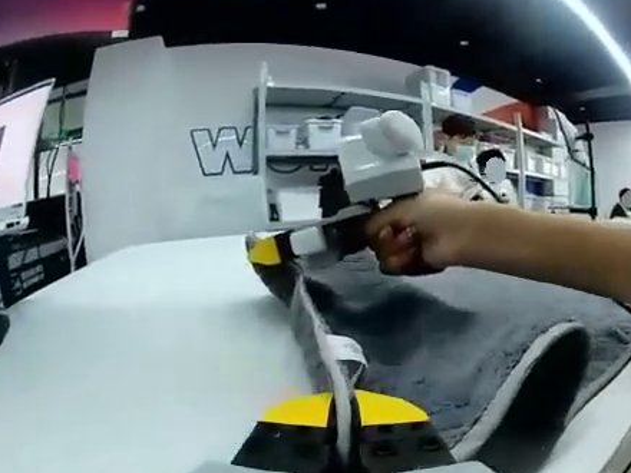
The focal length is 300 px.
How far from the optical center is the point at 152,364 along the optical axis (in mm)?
198

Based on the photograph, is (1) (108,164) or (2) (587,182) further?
(1) (108,164)

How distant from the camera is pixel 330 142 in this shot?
2.37 meters

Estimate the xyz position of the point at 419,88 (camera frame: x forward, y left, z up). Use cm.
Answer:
(280.3, -105.3, 158.3)

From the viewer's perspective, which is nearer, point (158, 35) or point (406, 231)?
point (406, 231)

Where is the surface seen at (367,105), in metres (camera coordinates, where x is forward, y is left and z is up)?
(2.837, -0.502, 1.327)

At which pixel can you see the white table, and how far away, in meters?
[119,374], 0.177 meters

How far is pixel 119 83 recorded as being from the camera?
213.4 cm

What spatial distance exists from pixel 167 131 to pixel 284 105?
1.13 metres

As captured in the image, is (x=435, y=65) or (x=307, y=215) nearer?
(x=307, y=215)

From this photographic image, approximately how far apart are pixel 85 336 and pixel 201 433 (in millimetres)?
209

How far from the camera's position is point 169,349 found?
0.739 ft

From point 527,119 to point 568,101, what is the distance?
3.425ft

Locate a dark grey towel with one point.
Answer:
(449,331)

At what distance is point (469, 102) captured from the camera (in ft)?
9.44

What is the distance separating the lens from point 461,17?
2263 mm

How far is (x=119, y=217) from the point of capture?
89.04 inches

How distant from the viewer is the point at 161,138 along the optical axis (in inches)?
95.12

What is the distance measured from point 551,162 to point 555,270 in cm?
469.3
